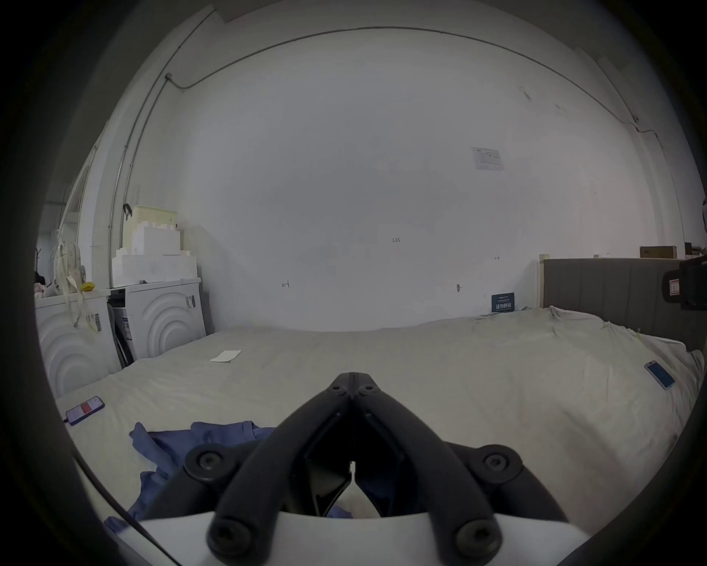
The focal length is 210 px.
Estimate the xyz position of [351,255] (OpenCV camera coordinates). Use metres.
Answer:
(-0.015, -0.153, 1.116)

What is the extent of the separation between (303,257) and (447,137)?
1.15 metres

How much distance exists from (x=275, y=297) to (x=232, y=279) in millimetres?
339

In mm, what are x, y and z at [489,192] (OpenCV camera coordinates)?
(808, -548, 1004)

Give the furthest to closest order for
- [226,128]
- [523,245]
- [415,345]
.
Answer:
[226,128]
[523,245]
[415,345]

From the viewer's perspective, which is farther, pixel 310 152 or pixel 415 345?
pixel 310 152

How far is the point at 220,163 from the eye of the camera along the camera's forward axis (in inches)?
45.78

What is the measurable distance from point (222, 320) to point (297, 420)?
1481 millimetres

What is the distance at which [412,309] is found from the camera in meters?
1.10

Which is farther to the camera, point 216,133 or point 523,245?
point 216,133

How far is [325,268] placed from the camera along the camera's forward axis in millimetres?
1135

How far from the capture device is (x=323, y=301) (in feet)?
3.77

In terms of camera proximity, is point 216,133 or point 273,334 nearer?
point 273,334

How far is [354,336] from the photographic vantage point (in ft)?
3.15

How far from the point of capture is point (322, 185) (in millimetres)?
1101

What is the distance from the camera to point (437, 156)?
1.02 metres

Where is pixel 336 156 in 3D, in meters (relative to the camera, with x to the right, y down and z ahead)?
(-0.104, -0.744, 1.079)

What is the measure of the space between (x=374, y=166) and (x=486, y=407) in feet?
3.92

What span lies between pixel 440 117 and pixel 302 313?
151.5 cm

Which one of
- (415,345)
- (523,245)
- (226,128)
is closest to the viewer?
(415,345)

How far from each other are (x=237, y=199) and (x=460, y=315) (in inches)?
61.19

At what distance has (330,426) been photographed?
0.222ft

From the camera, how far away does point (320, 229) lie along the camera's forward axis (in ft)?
3.68
